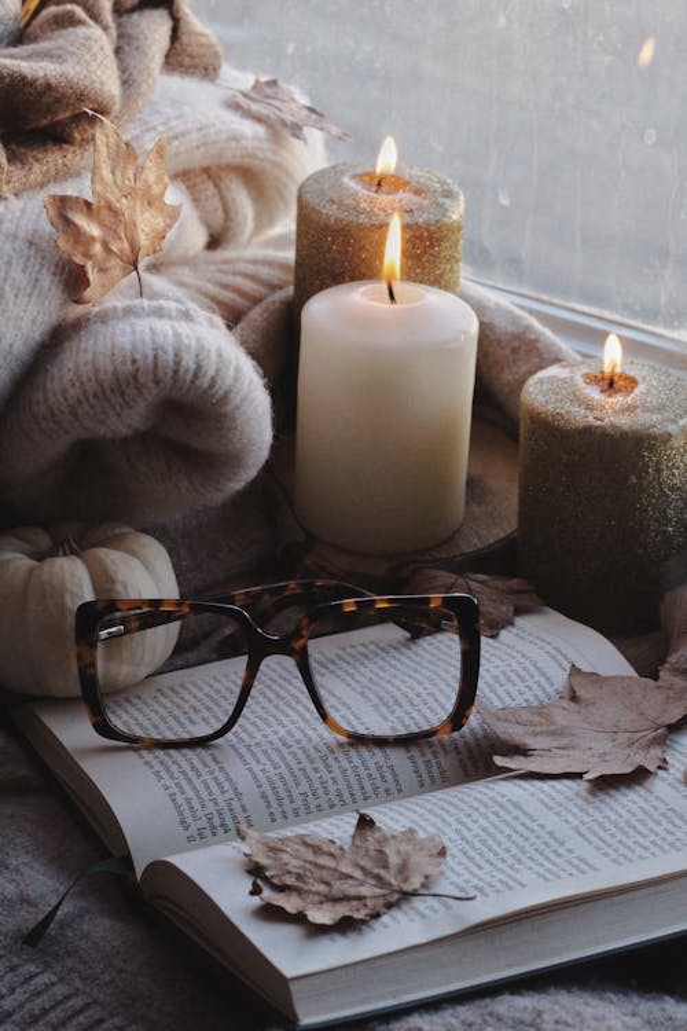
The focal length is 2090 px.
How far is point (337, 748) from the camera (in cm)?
72.1
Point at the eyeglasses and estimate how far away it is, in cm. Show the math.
Location: (323, 644)
Endpoints: (79, 666), (477, 657)
Span in the image = sqrt((477 - 79)^2 + (666 - 657)^2) = 398 px
Actual span: about 14.2 cm
Distance = focal length * actual span / span in the image = 2090 * 14.2 / 398 = 74.6 cm
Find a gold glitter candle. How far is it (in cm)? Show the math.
Location: (364, 227)
Endpoints: (296, 237), (462, 217)
Span in the image = sqrt((462 - 296)^2 + (237 - 217)^2) = 167 px
Actual span: about 6.8 cm
Distance = focal length * actual span / span in the image = 2090 * 6.8 / 167 = 85.1 cm
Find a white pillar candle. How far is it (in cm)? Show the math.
Location: (384, 415)
Endpoints: (375, 553), (395, 283)
Span in the image = sqrt((395 - 375)^2 + (553 - 283)^2) = 271 px
Actual span: about 10.6 cm
Distance = focal length * actual span / span in the image = 2090 * 10.6 / 271 = 81.7 cm
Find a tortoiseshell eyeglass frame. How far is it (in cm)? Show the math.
Location: (282, 644)
Endpoints: (79, 649), (477, 638)
Span in the image = sqrt((477 - 79)^2 + (649 - 638)^2) = 398 px
Actual span: about 14.0 cm
Distance = focal length * actual span / span in the image = 2090 * 14.0 / 398 = 73.5 cm
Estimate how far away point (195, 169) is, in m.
0.854
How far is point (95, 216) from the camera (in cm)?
74.2
